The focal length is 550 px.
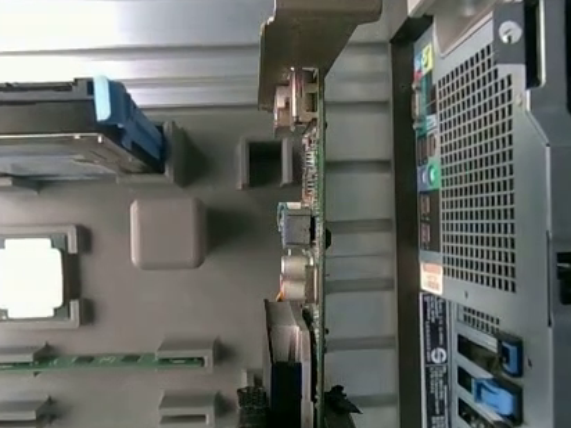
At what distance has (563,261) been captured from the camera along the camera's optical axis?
0.20m

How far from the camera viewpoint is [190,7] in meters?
0.37

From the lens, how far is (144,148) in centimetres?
27.8

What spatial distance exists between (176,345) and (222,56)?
193 mm

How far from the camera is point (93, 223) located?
0.35 m

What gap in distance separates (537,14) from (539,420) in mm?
160

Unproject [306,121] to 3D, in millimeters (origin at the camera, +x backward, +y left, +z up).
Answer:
(-143, -5, 24)

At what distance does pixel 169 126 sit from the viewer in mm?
319

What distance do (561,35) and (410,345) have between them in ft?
0.68

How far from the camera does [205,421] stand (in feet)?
1.09

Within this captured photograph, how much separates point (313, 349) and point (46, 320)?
25.7cm

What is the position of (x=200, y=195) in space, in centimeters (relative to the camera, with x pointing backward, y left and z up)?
(-35.8, 5.6, 1.2)

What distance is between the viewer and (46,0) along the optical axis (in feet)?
1.19

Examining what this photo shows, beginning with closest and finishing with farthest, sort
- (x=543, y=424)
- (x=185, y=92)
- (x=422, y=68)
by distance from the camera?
(x=543, y=424), (x=422, y=68), (x=185, y=92)

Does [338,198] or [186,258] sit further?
[338,198]

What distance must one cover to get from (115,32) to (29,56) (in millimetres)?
59

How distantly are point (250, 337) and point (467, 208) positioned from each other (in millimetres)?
163

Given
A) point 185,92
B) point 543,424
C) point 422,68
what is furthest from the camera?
point 185,92

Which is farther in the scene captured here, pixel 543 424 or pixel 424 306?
pixel 424 306

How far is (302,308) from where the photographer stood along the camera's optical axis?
5.91 inches

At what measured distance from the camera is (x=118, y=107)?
0.670 ft

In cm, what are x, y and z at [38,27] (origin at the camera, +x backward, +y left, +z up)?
(-36.1, 16.4, 12.4)

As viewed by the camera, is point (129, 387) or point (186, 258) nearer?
point (186, 258)
